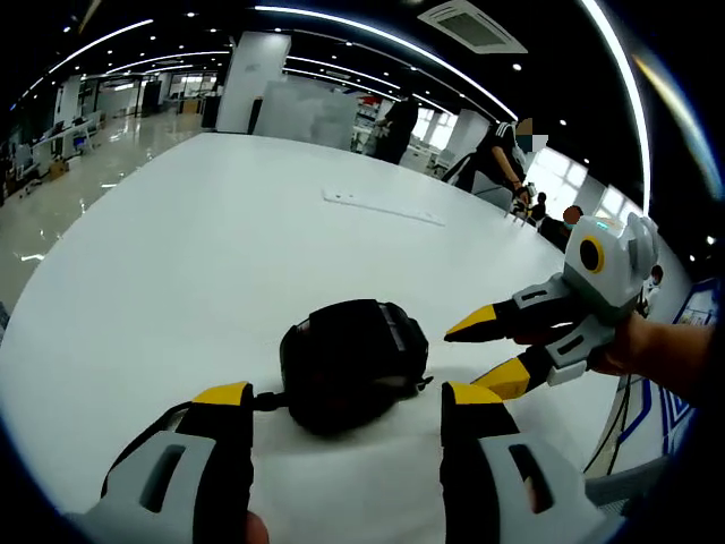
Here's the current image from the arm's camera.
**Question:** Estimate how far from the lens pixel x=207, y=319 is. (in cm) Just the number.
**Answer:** 17.2

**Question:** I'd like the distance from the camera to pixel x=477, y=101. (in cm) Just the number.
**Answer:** 368.2

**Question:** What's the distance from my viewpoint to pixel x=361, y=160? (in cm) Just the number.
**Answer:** 87.9

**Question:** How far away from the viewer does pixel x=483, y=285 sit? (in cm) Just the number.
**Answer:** 37.8

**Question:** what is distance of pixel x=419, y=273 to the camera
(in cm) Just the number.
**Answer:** 33.4

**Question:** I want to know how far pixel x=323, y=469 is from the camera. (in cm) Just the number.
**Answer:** 11.5

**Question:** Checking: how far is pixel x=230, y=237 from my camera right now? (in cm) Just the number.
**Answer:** 26.2

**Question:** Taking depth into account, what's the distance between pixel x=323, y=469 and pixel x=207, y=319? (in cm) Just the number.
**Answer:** 14.7

